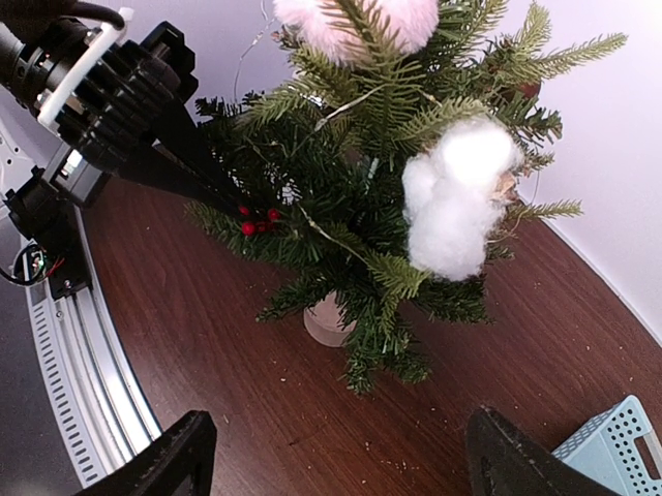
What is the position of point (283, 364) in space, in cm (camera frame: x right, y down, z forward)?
(-6.1, 14.0, 39.5)

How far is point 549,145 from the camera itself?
21.68 inches

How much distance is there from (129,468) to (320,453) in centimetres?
33.1

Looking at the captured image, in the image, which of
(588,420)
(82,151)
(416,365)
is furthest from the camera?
(588,420)

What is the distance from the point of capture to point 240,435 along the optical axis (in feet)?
1.107

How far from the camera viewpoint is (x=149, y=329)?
1.301 feet

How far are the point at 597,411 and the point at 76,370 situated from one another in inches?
28.38

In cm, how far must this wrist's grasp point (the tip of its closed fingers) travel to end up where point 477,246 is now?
7.8

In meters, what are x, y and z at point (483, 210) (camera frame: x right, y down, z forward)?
(0.053, -0.013, 0.118)

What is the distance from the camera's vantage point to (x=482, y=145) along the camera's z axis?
11.9cm

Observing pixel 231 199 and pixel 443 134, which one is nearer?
pixel 443 134

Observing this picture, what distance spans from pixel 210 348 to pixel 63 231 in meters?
0.293

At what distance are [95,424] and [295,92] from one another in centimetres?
41.6

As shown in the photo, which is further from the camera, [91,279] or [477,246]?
[91,279]

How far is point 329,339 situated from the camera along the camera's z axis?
402 mm

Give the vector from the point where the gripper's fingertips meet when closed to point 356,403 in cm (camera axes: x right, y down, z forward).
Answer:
(2.2, 12.7, 28.3)

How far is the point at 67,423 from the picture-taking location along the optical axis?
0.300 metres

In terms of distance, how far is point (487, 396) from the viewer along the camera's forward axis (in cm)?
39.0

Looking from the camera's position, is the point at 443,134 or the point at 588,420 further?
the point at 588,420

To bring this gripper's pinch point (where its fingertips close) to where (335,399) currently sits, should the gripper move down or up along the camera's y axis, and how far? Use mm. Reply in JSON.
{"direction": "down", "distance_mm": 122}

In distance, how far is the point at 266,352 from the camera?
1.316 feet

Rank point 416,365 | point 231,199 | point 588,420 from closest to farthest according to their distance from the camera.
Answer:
point 231,199, point 416,365, point 588,420

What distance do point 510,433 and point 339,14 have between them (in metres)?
0.129

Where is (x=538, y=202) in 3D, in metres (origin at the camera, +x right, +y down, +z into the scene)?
(0.409, -0.088, 0.626)

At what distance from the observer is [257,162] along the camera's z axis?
19.3 centimetres

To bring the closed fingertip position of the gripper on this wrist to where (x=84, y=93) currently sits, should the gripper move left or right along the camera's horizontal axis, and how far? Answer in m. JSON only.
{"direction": "left", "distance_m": 0.071}

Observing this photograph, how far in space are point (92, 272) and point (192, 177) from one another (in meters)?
0.400
